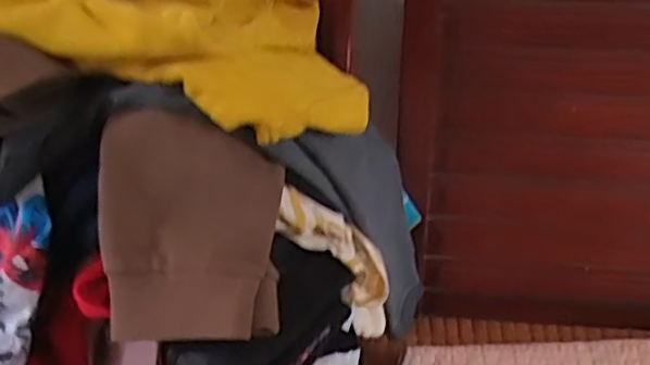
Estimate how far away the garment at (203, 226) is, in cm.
53.9
